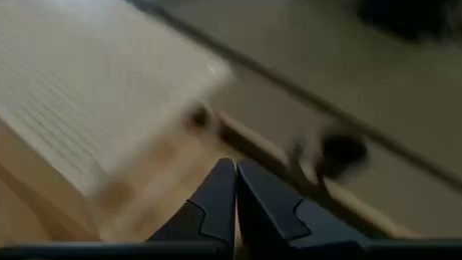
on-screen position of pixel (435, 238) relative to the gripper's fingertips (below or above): below
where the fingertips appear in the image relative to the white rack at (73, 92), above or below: below
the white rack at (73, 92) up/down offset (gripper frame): down: 3.2 cm
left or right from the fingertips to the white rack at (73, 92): left
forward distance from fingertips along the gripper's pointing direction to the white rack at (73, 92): 21.7 cm
